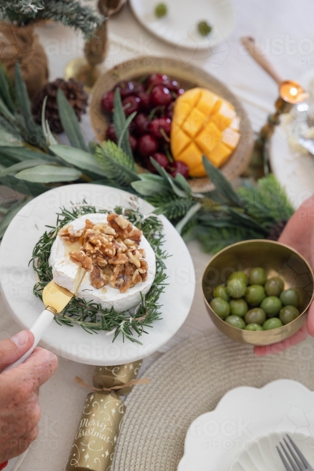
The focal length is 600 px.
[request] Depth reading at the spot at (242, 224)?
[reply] ~77.9 centimetres
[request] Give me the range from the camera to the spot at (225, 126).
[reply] ~79.7 centimetres
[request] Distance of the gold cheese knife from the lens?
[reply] ~56.5 centimetres
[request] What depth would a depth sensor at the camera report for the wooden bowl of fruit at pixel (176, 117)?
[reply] ~79.2 centimetres
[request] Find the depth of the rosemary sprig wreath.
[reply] ~60.2 centimetres
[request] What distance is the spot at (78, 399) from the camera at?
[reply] ~65.3 centimetres
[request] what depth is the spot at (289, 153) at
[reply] ~83.5 centimetres
